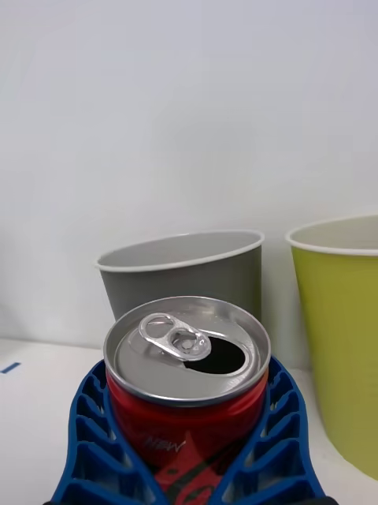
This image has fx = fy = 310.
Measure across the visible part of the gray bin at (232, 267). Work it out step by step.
True size ≈ 17.1 cm
Edges: (101, 274), (260, 275)
Size in the image = √((260 − 101)² + (275 − 274)²) = 159 px
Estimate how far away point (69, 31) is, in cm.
47.2
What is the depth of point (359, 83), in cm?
34.8
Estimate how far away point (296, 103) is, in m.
0.377
